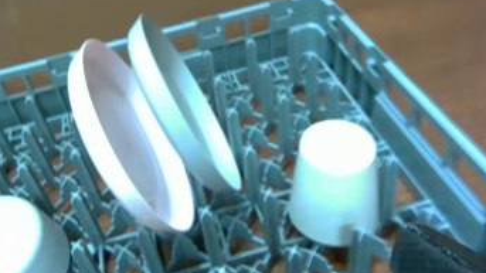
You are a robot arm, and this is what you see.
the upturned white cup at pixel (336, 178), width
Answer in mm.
Around 66 mm, I'd say.
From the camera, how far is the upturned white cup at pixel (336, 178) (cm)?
That's 34.7 cm.
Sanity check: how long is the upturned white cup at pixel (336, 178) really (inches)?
Looks like 4.2 in.
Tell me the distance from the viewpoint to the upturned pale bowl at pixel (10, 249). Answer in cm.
36.3 cm, roughly.
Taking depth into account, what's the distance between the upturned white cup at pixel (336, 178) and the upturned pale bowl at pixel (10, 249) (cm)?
It's about 26.0 cm.
